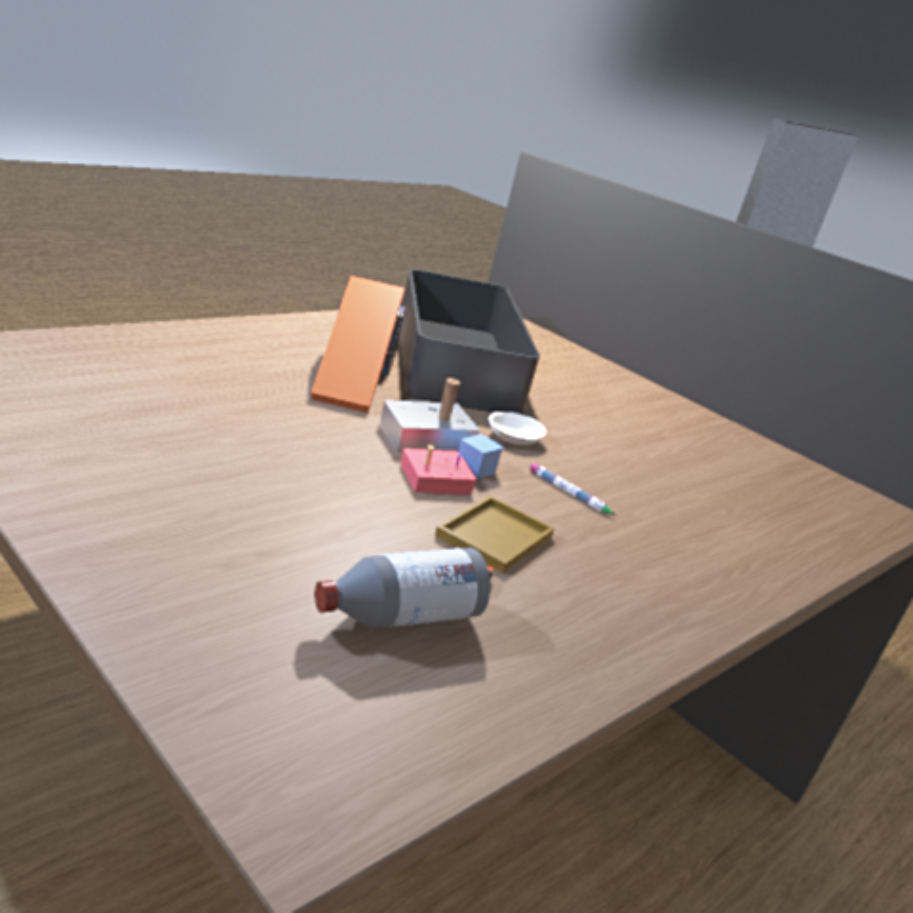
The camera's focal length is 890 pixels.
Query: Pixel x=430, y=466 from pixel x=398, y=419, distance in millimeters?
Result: 107 mm
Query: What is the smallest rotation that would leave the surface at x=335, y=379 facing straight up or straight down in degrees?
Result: 31°
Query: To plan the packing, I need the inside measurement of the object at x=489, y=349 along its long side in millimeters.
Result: 396 mm
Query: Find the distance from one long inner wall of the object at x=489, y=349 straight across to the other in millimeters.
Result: 187 mm
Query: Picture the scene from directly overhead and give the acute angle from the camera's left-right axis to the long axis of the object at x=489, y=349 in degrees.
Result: 85°
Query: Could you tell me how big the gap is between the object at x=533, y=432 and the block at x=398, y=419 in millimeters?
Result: 49 mm
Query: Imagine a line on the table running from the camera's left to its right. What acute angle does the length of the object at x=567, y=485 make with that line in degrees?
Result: 42°
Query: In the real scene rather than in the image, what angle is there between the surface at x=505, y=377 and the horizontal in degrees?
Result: 90°
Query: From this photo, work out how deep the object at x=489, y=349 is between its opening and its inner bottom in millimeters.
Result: 98 mm
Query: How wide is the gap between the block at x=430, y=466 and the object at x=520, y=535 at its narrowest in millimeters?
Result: 27 mm
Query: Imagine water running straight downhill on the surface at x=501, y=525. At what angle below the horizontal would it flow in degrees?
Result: 0°
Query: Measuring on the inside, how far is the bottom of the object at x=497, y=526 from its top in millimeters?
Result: 9 mm
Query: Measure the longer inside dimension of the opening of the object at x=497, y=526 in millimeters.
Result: 115 mm
